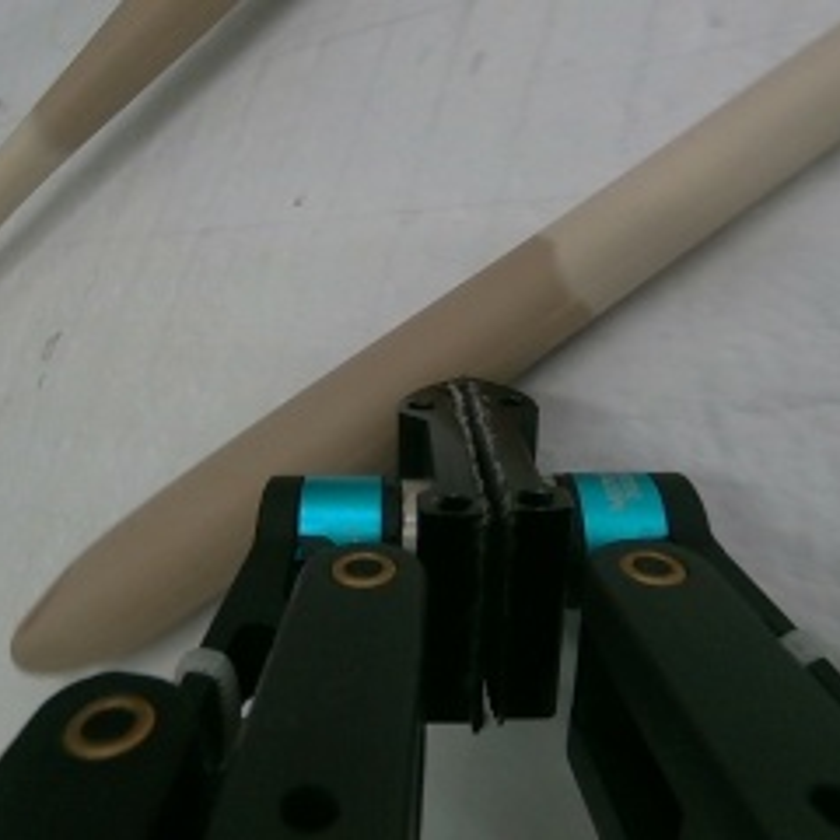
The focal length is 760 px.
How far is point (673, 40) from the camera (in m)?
0.12
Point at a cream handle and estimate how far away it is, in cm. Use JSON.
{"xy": [162, 561], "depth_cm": 11.6}
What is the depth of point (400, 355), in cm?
10.4
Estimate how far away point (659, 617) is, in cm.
6.2
